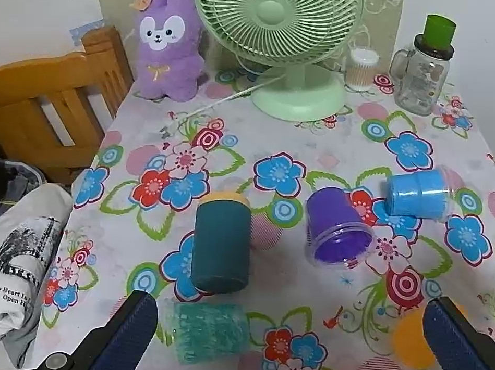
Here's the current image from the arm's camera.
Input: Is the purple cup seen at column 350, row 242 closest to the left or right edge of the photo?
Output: right
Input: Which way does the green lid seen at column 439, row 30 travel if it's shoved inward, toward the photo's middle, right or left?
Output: left
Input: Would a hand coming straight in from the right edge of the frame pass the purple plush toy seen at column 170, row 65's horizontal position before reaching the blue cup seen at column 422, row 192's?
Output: no
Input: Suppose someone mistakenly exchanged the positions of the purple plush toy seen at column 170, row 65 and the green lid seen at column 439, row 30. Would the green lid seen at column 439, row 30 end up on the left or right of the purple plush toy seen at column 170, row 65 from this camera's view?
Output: left
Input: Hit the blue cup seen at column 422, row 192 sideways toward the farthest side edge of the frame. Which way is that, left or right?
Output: left
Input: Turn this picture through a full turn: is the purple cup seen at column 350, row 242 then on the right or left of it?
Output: right
